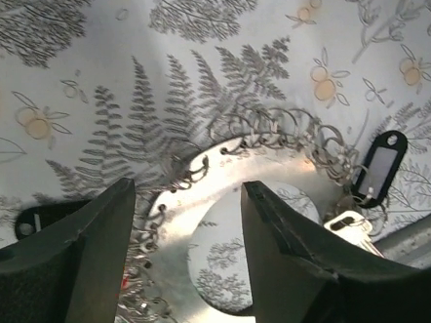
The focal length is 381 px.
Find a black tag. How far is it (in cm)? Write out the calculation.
Location: (378, 168)
Endpoints: (361, 207), (396, 131)
Size in the image = sqrt((396 - 361)**2 + (207 - 131)**2) = 84 px
Physical size ~ 4.9 cm
Depth = focal length * physical size / size in the image = 381 * 4.9 / 84 = 22.2 cm
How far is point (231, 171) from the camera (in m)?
0.210
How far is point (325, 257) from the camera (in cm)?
7.7
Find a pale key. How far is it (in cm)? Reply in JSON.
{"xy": [351, 226], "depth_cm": 22.3}
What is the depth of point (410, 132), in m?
0.233
